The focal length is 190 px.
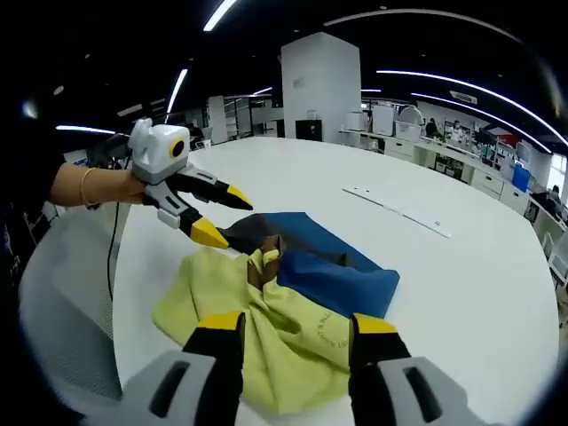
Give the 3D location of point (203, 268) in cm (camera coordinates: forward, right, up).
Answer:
(24.2, -12.7, -5.7)

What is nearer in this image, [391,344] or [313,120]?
[391,344]

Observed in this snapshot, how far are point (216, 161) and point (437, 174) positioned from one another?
109.1 cm

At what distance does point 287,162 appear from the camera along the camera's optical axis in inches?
28.89

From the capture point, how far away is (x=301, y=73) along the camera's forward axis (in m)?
2.29

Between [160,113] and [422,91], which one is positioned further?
[160,113]

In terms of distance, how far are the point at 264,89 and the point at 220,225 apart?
6424 mm

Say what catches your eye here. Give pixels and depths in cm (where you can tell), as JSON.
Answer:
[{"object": "thin white strip", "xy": [399, 209], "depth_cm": 38.4}, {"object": "round white table", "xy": [462, 302]}, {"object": "yellow-green garment", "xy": [265, 329], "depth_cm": 15.7}, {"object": "blue template", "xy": [337, 274], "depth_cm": 20.5}, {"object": "white pillar", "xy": [320, 84], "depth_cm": 219.9}]

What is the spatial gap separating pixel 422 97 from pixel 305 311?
21.879 feet

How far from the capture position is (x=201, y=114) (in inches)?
191.79

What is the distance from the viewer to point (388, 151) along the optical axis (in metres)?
1.92

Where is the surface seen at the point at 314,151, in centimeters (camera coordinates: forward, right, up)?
(93.8, 11.8, 41.2)

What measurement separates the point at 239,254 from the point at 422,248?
310 millimetres

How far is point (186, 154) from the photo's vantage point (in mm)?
217

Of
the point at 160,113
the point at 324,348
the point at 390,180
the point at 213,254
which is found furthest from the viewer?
the point at 160,113

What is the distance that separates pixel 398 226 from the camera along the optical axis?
0.33 m

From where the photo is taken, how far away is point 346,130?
229.5 centimetres

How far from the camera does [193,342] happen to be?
6.7 cm
